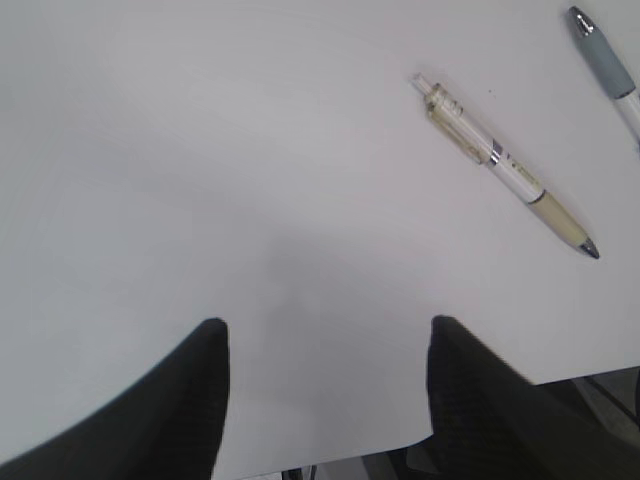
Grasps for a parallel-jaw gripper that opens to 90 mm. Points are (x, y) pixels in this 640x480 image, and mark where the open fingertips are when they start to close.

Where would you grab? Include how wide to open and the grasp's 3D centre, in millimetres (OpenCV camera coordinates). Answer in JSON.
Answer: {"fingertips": [[492, 200], [534, 153]], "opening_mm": 35, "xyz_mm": [108, -26, 279]}

